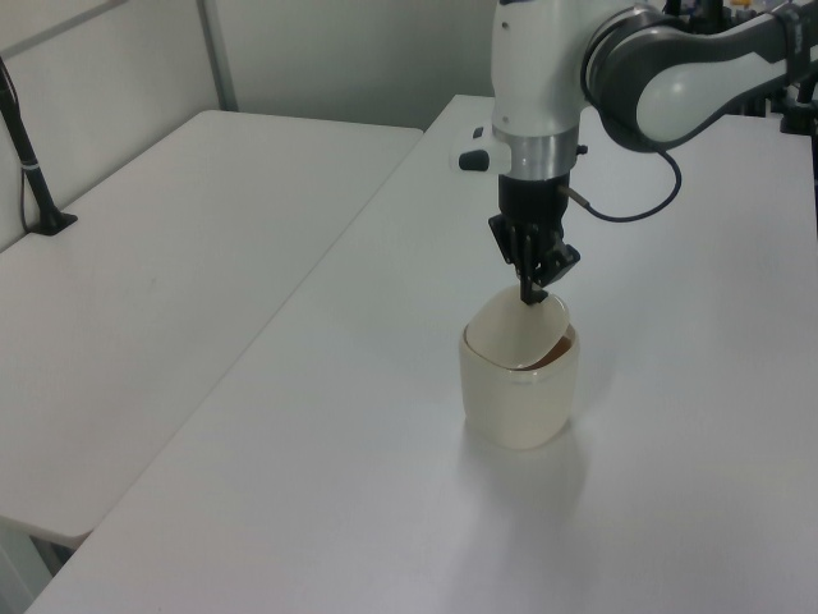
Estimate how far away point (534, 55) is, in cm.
70.0
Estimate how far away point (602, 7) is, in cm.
70.6
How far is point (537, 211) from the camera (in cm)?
80.6
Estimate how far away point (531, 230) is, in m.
0.85
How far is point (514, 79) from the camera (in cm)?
72.1
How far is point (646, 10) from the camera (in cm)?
71.0
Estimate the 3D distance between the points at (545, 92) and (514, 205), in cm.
13.1
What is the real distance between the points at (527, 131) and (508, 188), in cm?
7.7
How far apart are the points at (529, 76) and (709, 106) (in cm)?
15.9
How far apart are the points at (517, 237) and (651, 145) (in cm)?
21.8
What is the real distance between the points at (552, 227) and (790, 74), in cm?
26.0
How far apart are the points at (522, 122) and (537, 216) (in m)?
0.11
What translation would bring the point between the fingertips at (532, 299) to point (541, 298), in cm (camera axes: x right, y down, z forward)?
0.8, -0.1, -1.7
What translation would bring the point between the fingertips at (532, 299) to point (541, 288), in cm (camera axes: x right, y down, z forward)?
0.6, -1.3, -2.6
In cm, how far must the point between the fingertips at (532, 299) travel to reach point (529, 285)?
3.4
